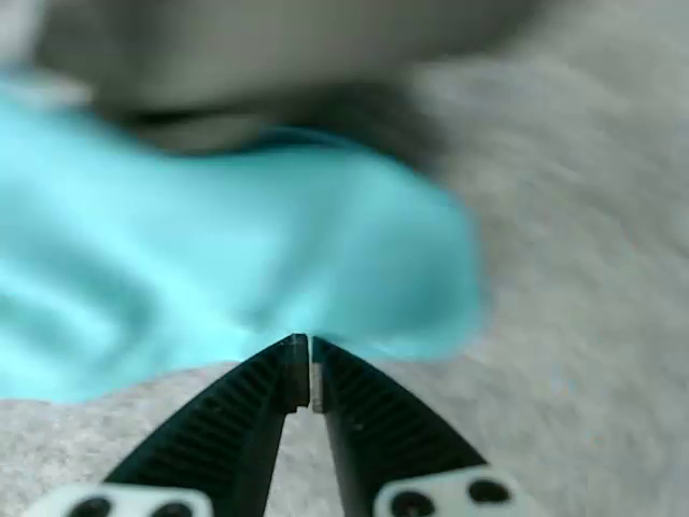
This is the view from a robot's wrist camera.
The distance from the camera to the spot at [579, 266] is 0.153 meters.
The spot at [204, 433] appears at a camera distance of 0.092 meters.
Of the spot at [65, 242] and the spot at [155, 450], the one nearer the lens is the spot at [155, 450].
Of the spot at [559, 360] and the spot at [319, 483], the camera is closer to the spot at [559, 360].
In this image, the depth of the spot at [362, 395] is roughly 0.105 meters.
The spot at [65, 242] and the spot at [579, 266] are 0.155 meters apart.
